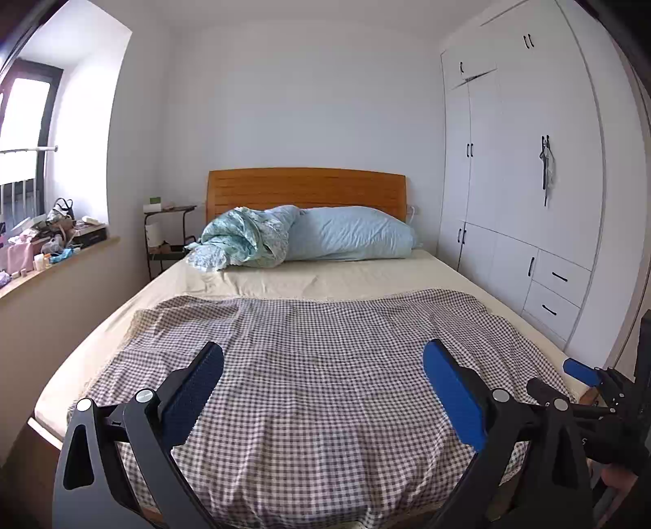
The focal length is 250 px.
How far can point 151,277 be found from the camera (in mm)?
1866

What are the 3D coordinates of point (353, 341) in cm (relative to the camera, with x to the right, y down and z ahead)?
(10.0, 21.2, 76.8)

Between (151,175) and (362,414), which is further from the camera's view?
(151,175)

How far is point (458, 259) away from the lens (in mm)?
2034

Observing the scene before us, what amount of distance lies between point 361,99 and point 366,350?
2163 millimetres

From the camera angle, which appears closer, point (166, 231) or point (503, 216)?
point (503, 216)

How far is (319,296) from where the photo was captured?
107.5 centimetres

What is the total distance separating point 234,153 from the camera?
1939mm

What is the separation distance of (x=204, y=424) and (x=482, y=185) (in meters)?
2.18

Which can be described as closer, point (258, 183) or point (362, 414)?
point (362, 414)

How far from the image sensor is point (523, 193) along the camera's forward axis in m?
1.17

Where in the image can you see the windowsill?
(76,259)

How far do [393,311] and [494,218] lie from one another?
1287mm

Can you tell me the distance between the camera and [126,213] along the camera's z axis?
1.50 m

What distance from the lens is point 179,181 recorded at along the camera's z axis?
6.381 ft

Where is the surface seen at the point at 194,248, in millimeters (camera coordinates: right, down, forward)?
(-778, -157, 1392)

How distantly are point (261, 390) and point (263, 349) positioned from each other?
0.16 metres

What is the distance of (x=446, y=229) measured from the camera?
87.53 inches
